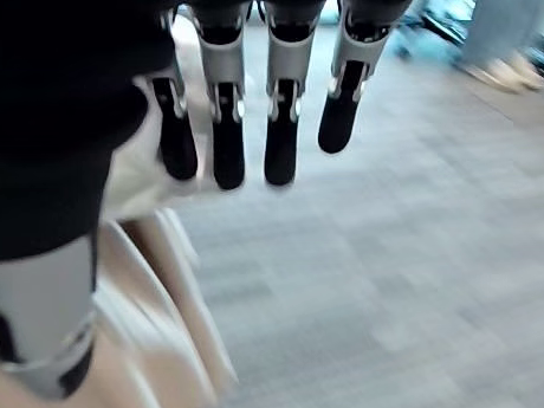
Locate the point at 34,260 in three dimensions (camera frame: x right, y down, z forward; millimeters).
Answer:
(-53, 13, 84)

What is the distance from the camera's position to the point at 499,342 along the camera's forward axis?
0.999 metres

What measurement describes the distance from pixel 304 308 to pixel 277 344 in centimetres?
14.2

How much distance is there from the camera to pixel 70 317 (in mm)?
110

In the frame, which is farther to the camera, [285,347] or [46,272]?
[285,347]

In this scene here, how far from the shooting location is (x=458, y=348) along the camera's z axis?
97.7cm

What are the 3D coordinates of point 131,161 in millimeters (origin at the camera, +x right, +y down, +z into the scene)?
(-73, -22, 193)

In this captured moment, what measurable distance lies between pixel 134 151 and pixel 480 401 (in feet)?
3.274

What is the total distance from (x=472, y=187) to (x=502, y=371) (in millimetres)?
824

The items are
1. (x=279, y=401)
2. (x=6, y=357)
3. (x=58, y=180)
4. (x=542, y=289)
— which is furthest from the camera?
(x=542, y=289)

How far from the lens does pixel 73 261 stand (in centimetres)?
9.1

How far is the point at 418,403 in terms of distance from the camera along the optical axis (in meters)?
0.845

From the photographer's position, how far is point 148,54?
6.6 centimetres

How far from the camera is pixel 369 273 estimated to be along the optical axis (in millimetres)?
1166

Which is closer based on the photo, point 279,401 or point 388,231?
point 279,401

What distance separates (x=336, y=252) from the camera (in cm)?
122.4

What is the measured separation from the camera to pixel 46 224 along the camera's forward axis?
0.259ft

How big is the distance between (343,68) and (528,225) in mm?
1556

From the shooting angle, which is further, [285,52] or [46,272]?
[285,52]

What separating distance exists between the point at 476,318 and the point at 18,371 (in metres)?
1.184

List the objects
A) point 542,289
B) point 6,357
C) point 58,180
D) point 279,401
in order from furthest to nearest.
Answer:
1. point 542,289
2. point 279,401
3. point 6,357
4. point 58,180

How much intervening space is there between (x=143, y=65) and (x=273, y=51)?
0.084 metres

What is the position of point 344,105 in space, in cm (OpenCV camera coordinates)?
(3.1, -4.2, 15.7)
